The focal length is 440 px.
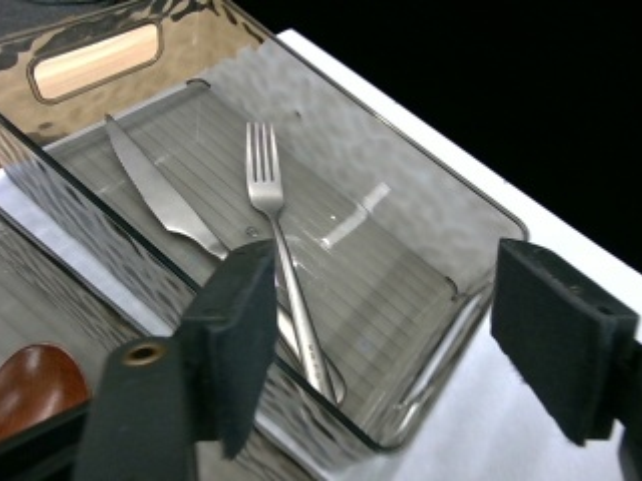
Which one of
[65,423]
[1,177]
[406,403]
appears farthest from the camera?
[1,177]

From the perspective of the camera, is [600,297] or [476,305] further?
[476,305]

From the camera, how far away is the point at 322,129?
0.963 ft

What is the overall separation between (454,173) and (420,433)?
0.491 ft

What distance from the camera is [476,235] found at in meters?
0.262

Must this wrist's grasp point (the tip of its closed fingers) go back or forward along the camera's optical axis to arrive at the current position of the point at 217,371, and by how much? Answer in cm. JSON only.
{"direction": "back", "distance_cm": 4.1}

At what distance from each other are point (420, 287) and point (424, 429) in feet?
0.295

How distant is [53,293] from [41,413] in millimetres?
62

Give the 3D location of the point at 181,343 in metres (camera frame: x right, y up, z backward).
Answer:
(-0.022, -0.016, -0.070)

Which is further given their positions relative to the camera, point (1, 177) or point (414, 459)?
point (1, 177)

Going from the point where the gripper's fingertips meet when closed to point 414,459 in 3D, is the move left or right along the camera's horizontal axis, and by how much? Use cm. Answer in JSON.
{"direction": "right", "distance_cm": 3.2}

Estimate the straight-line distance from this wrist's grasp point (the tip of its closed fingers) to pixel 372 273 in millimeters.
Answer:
176

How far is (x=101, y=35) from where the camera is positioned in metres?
0.256

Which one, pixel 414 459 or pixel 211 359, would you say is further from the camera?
pixel 414 459

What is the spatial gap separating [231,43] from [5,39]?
128 millimetres

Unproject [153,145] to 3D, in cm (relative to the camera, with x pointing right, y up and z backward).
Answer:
(-11.3, 6.5, -30.0)

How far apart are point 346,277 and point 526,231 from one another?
0.367 feet

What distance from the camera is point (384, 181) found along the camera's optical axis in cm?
28.6

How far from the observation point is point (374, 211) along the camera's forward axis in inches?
12.01

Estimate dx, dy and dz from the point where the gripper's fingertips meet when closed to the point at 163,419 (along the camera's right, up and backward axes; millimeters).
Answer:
(-37, -16, 57)

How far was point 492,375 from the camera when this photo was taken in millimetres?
268

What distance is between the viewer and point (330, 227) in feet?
0.973

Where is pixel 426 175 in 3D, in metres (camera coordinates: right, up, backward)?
(0.065, 0.040, -0.262)

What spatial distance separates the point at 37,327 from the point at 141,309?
4.8cm

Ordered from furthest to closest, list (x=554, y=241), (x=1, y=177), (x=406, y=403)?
(x=554, y=241)
(x=1, y=177)
(x=406, y=403)

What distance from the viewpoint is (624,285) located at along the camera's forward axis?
33.4 centimetres

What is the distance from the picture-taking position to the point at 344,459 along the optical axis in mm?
183
